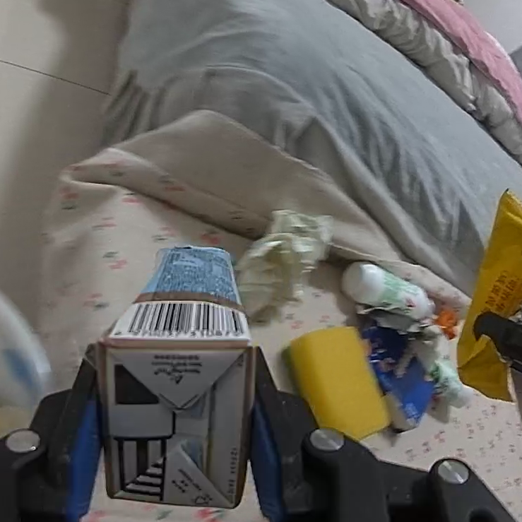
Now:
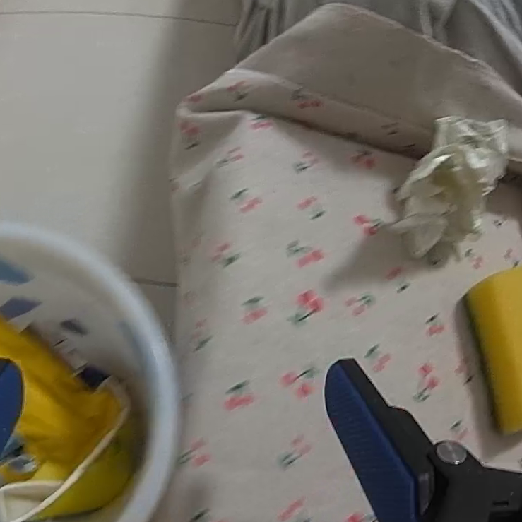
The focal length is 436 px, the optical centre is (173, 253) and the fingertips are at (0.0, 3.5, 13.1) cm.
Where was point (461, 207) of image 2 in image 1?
[286, 280]
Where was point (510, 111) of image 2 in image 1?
[337, 209]
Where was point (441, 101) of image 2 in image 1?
[281, 197]
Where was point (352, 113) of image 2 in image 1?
[207, 199]
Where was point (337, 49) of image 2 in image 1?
[204, 149]
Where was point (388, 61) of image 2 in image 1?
[243, 164]
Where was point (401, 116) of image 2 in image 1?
[245, 206]
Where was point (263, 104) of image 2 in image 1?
[135, 183]
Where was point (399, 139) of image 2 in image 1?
[241, 223]
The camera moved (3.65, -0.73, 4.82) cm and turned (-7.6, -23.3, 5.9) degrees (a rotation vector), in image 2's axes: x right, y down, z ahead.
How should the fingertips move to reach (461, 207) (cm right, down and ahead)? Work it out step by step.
Match in image 1: (286, 280)
Lens distortion: too large to triangulate
Depth by eye ≈ 18.4 cm
Right of the camera ≈ 14.5 cm
Down from the camera ≈ -2.3 cm
From the fingertips = (right, down, depth) − fingertips = (14.5, -2.3, 18.4) − (0.0, 3.5, 13.1) = (14.5, -5.8, 5.3) cm
Between the fingers? no
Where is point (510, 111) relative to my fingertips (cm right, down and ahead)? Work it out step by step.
Match in image 1: (337, 209)
Lens distortion: too large to triangulate
Depth by eye ≈ 20.1 cm
Right of the camera ≈ 21.1 cm
Down from the camera ≈ -8.8 cm
From the fingertips = (right, down, depth) − fingertips = (21.1, -8.8, 20.1) − (0.0, 3.5, 13.1) = (21.1, -12.3, 7.0) cm
Between the fingers? no
